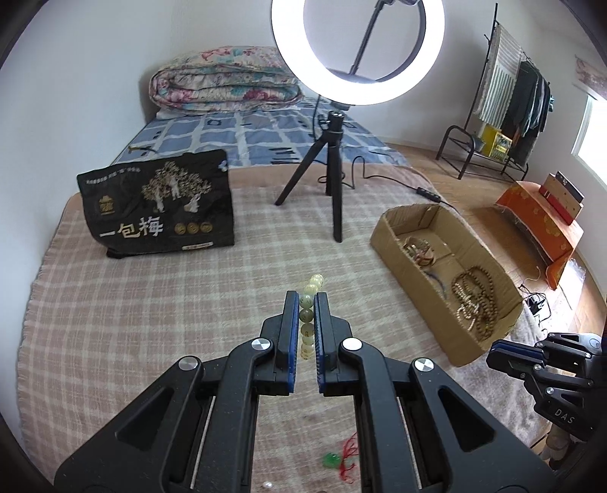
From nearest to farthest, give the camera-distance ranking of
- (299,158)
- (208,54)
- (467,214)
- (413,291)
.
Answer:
(413,291) → (299,158) → (208,54) → (467,214)

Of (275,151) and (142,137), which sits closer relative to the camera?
(275,151)

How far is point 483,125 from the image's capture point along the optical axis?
1.449m

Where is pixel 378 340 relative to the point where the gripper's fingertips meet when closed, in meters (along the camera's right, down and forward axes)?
(0.092, 0.091, 0.130)

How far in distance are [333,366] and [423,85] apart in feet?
7.004

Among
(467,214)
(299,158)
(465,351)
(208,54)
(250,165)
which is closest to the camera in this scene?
(465,351)

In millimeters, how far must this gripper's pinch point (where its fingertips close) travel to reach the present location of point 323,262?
213

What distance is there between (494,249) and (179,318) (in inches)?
54.92

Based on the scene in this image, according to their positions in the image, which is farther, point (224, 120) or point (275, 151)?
point (224, 120)

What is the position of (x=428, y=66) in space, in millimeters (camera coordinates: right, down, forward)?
(190, -263, 246)

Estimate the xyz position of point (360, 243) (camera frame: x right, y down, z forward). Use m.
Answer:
(0.094, 0.008, 0.384)

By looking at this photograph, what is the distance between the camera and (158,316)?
0.241m

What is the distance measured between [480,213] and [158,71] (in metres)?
1.939

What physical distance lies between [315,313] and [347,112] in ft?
5.808

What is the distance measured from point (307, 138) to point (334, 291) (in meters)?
0.601

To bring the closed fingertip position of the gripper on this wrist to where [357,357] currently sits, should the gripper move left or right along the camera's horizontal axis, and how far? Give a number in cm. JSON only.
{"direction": "right", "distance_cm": 1.9}

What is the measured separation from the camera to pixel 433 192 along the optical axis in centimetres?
56.2

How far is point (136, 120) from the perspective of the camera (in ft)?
2.315

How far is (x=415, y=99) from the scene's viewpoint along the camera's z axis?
153.4cm

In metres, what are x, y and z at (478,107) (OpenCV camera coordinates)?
(1.397, -1.057, 1.260)

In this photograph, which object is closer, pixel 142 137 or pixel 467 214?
pixel 142 137

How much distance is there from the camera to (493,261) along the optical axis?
305 millimetres

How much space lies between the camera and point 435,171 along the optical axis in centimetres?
153.7

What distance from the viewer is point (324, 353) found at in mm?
76

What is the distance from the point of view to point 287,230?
385 millimetres

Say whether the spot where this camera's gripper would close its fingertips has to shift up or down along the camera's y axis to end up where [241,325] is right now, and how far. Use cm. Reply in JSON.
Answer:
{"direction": "down", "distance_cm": 6.7}

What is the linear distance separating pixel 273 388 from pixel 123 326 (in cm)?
27.5
